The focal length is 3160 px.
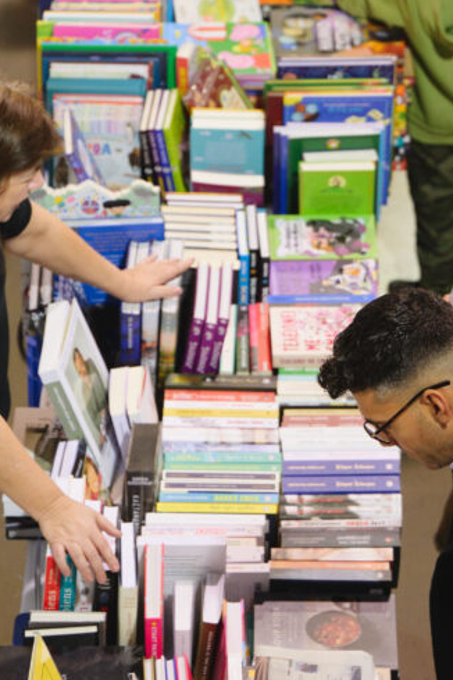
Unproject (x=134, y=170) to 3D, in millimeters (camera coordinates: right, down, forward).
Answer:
(-227, -416, 7754)

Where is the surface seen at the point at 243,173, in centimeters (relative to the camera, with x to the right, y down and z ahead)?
(4, -42, 786)

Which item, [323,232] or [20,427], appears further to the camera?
[323,232]

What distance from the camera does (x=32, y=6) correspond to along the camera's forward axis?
40.8 ft

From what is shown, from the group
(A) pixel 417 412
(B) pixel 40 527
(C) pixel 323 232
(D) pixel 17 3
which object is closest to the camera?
(A) pixel 417 412

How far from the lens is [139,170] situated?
7.74m

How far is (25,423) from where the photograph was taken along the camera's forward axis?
646cm

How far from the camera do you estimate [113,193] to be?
731cm

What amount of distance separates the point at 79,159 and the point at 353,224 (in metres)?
0.73

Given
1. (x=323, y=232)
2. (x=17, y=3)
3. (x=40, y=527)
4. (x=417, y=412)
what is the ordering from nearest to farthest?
1. (x=417, y=412)
2. (x=40, y=527)
3. (x=323, y=232)
4. (x=17, y=3)

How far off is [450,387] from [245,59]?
3.66m

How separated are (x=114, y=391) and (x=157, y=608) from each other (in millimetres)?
899

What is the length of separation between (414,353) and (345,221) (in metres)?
3.21

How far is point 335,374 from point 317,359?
2.11 meters

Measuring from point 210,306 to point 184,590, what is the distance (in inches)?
44.3

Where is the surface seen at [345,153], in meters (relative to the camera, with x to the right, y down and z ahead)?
(0.30, -0.47, 7.91)

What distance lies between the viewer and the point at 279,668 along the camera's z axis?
220 inches

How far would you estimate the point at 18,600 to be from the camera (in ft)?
26.8

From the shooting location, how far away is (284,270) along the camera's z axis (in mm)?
7497

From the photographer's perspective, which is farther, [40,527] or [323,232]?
[323,232]

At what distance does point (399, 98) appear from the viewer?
8.57 meters

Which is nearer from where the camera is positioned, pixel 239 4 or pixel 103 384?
pixel 103 384

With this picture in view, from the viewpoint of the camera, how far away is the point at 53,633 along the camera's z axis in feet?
18.3
